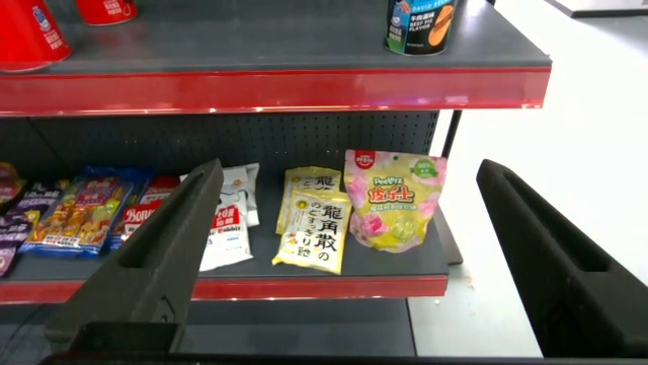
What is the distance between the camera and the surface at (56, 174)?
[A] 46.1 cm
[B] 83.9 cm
B
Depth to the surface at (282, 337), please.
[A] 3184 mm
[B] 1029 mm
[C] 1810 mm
B
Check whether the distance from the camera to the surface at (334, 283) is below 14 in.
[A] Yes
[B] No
B
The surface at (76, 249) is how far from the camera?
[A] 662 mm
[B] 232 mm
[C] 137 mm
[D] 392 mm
A
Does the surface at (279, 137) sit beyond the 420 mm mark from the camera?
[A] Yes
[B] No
A
